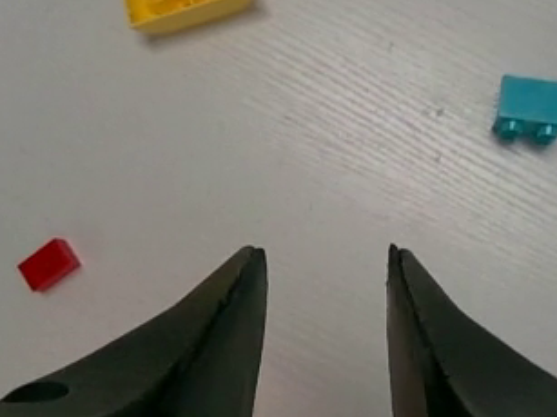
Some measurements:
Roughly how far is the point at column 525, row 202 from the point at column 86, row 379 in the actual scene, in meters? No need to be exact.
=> 0.28 meters.
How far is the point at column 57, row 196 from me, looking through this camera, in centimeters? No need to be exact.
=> 37 centimeters.
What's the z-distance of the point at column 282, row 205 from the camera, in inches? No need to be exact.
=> 14 inches.
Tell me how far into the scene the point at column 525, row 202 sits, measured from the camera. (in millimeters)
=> 326 millimeters.
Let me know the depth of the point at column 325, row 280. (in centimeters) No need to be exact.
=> 34 centimeters.
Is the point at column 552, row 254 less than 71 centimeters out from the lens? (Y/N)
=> Y.
